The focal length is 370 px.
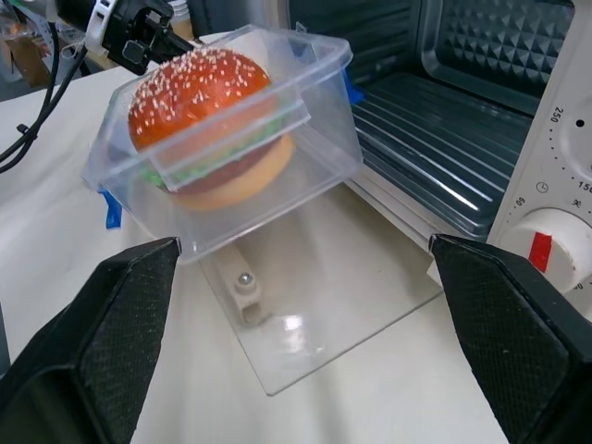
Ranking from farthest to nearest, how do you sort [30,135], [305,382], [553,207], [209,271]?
[30,135] > [209,271] > [305,382] > [553,207]

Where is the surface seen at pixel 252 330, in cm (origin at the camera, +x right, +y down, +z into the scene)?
(-2.5, 7.2, 23.7)

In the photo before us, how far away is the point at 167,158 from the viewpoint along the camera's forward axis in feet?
0.530

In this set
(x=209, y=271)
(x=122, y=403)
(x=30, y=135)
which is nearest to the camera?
(x=122, y=403)

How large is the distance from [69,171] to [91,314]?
0.413 meters

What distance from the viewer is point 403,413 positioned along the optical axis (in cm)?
19.0

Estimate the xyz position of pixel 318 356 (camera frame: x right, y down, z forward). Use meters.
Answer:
(0.016, 0.082, 0.220)

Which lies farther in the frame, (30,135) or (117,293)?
(30,135)

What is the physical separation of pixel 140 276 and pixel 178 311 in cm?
19.2

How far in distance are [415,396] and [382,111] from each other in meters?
0.259

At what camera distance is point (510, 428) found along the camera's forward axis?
68 millimetres

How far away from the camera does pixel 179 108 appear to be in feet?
0.625

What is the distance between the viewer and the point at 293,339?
0.230 meters

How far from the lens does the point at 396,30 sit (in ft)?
1.258

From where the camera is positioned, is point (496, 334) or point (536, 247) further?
point (536, 247)

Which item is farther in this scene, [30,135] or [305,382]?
[30,135]

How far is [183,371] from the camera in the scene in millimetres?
223

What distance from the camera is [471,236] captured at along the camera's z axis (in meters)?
0.234

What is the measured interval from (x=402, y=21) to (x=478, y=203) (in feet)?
0.771

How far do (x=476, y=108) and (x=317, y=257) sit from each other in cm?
21.2

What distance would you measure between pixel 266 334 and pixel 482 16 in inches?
13.85

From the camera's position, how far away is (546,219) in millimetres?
161

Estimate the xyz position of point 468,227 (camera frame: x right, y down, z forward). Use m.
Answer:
(0.116, 0.005, 0.240)
